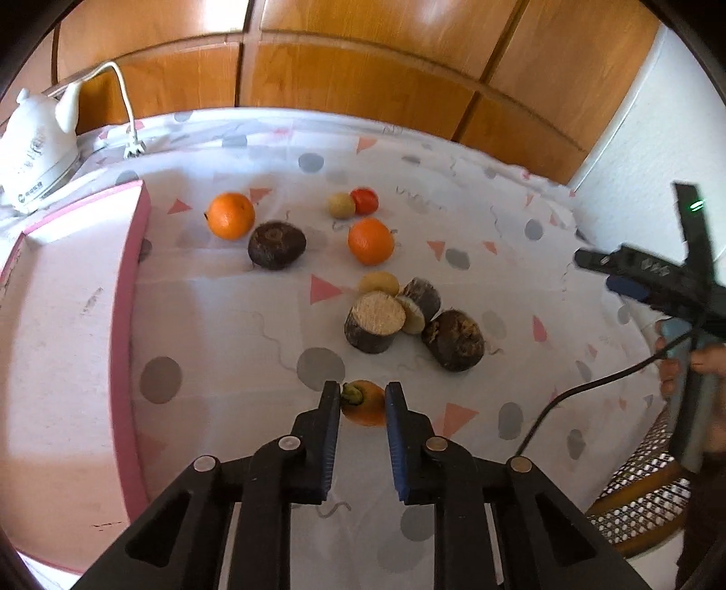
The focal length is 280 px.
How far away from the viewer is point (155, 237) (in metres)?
0.186

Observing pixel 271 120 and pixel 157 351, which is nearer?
pixel 157 351

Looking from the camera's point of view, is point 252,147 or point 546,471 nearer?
point 546,471

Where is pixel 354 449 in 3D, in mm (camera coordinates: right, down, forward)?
(-4, 77, 147)

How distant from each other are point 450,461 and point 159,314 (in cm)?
19.0

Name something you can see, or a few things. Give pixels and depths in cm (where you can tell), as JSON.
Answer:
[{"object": "pink-rimmed tray", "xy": [129, 291], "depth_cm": 14.4}, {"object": "white kettle", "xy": [34, 150]}, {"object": "red fruit", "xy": [364, 200], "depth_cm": 25.8}, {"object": "woven chair seat", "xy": [645, 504]}]

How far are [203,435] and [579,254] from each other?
30.7 centimetres

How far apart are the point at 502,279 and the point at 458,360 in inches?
5.75

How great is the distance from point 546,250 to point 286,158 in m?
0.365

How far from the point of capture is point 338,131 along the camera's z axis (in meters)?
0.338

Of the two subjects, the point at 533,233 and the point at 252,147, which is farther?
the point at 533,233

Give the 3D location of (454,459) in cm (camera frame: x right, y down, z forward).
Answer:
(2.6, 4.0, 6.7)

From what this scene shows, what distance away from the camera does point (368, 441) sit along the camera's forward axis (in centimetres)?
15.2

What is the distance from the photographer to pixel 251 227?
20.7 centimetres

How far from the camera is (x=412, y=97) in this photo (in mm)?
349

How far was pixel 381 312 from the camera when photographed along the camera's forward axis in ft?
0.585

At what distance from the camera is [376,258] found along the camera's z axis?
0.219 meters

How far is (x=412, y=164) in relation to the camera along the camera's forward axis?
0.327 meters
